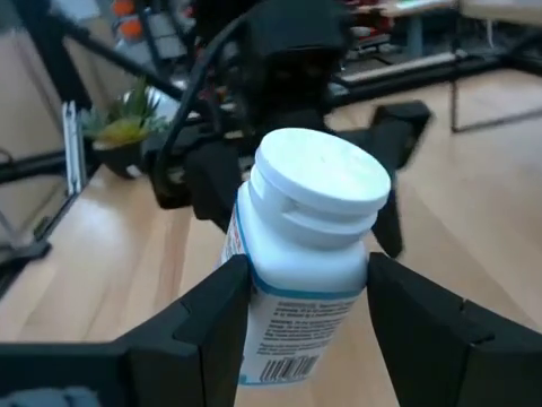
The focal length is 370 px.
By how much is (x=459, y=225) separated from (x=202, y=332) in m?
0.30

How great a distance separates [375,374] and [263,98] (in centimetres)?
17.4

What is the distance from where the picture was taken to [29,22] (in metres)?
0.51

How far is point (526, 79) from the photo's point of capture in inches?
21.95

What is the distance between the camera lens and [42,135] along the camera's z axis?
8.018ft

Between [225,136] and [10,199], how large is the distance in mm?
2357

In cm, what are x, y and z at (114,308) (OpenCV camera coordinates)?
(-13.2, 8.8, 30.6)

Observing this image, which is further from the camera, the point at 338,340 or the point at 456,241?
the point at 456,241

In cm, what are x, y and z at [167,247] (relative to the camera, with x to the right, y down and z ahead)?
(-10.4, 4.4, 36.8)

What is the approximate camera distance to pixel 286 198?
0.306 ft

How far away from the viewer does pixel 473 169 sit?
37.7cm

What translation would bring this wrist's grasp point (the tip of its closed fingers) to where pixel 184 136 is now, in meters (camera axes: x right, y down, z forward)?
(-0.059, -0.057, 0.098)

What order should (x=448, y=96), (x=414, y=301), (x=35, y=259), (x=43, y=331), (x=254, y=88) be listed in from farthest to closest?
(x=448, y=96)
(x=35, y=259)
(x=43, y=331)
(x=254, y=88)
(x=414, y=301)

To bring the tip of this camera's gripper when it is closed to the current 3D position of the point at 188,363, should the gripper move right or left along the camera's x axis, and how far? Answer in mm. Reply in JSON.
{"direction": "left", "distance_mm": 23}

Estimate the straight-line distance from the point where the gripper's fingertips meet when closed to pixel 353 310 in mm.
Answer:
163

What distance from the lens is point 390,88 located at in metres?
0.62

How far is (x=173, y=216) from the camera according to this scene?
0.42 meters

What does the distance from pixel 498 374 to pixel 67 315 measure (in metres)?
0.34

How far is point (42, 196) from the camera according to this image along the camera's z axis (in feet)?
7.81

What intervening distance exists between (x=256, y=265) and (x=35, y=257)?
0.39 m

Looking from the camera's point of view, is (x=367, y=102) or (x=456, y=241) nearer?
(x=456, y=241)

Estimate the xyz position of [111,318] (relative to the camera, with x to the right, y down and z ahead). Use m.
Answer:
(-0.130, 0.094, 0.296)

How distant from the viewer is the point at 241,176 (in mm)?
204

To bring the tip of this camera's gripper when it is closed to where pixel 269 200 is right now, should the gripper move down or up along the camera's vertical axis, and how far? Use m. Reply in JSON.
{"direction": "up", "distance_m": 0.020}

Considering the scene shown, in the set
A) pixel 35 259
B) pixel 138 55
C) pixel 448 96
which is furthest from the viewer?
pixel 138 55

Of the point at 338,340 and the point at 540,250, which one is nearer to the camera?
the point at 338,340

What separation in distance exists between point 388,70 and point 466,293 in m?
0.56
